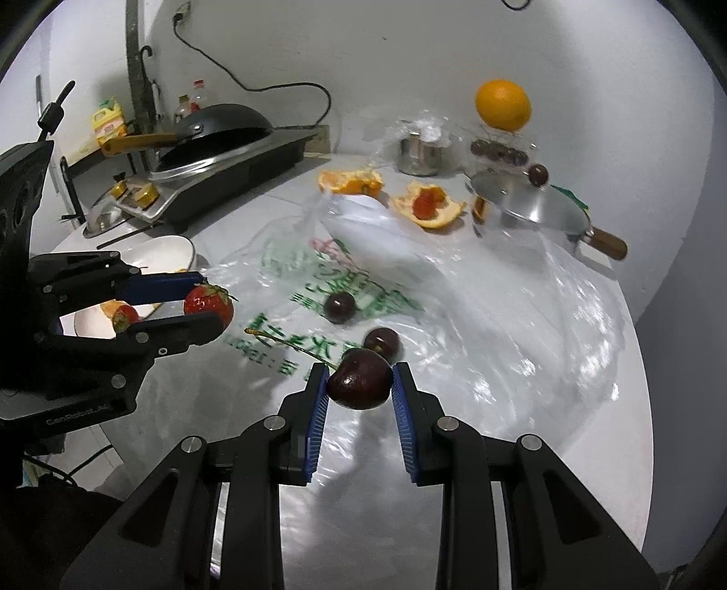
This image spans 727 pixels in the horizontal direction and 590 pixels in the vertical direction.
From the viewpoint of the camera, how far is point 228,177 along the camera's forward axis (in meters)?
0.401

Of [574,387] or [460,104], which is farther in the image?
[460,104]

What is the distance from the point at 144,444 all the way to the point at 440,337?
0.819 ft

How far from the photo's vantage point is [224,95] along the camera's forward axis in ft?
2.076

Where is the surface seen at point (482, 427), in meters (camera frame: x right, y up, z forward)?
(0.079, -0.085, 0.154)

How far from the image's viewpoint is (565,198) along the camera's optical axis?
276 millimetres

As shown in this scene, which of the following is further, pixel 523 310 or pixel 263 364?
pixel 523 310

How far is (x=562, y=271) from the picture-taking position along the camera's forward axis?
282 millimetres

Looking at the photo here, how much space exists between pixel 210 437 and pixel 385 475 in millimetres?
124

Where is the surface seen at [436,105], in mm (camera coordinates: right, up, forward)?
(163, 404, 475)

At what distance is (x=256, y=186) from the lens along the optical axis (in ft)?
1.617

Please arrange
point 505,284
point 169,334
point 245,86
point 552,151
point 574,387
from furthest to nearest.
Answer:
point 245,86, point 552,151, point 505,284, point 574,387, point 169,334

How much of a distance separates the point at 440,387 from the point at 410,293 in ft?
0.268

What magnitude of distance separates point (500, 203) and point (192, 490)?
335 millimetres

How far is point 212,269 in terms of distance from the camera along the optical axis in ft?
0.867

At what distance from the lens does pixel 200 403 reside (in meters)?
0.179

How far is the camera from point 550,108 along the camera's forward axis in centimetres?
36.2
